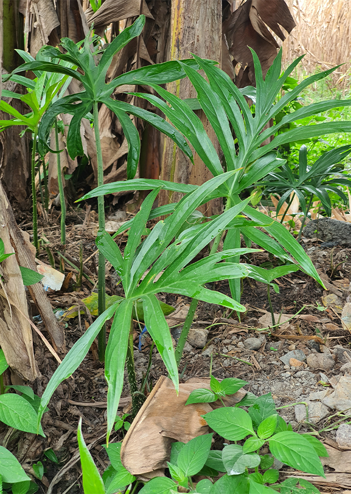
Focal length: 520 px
[request] Need to know the nearer one: the plant stem located at column 100, row 228 or the green palmate leaf located at column 117, row 358.
[A] the plant stem [B] the green palmate leaf
[reply] B
[request] Camera distance of the gray rock located at column 312, row 412?
[A] 31.8 cm [B] 102.0 cm [C] 17.8 cm [D] 57.0 cm
[reply] B
[request] Does the spot at pixel column 23, row 415 sit beyond the 200 cm mark from the camera?
[A] Yes [B] No
[reply] B
[request] Which of these is closer to the viewer: the spot at pixel column 318, row 299 or the spot at pixel column 189, row 270?
[A] the spot at pixel column 318, row 299 [B] the spot at pixel column 189, row 270
[reply] B
[request] How far off is the spot at pixel column 295, row 391 from whoever took this picture?
[A] 108.1 cm [B] 224.9 cm
[reply] A
[request] what's the real distance the gray rock located at column 312, row 412 to the plant stem located at column 100, row 228
[A] 109.4 cm [B] 55.3 cm
[reply] B
[request] Say how far the spot at pixel column 295, row 391 is from the green palmate leaf located at column 117, row 358.
[A] 31.5 cm [B] 70.1 cm [C] 47.0 cm
[reply] C
[request] Now find how far the spot at pixel column 318, row 299 is from the spot at pixel column 23, row 415.
[A] 91.2 cm [B] 53.0 cm
[reply] A
